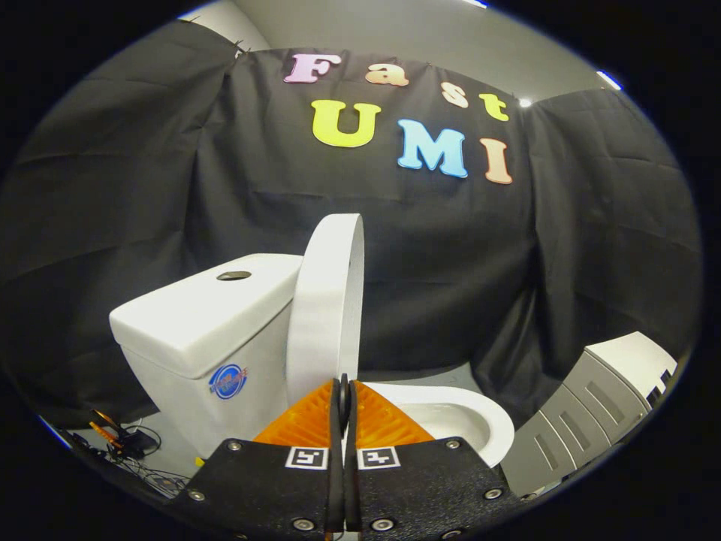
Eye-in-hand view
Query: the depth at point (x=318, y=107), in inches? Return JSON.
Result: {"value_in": 35.9}
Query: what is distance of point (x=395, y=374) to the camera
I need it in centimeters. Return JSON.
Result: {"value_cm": 110.4}
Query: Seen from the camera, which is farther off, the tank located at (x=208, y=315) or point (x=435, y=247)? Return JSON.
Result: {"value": "point (x=435, y=247)"}
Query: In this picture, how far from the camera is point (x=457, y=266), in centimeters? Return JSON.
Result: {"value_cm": 107.2}
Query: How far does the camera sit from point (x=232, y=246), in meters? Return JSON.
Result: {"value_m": 0.914}
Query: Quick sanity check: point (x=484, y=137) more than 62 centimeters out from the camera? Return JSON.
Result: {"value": true}
